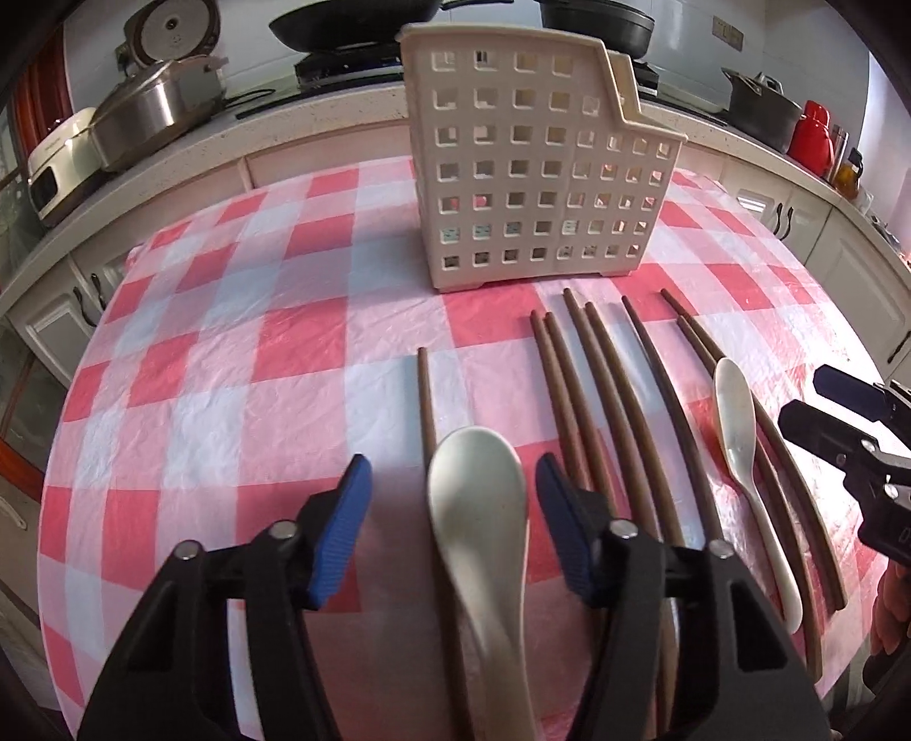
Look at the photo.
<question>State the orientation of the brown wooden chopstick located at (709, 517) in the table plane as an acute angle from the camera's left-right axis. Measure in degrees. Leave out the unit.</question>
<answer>71</answer>
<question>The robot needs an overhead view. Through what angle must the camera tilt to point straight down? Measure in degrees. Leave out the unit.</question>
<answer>37</answer>
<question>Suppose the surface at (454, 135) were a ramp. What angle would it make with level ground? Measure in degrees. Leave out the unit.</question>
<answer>89</answer>
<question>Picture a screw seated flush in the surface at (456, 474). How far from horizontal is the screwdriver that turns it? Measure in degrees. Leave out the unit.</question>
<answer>71</answer>
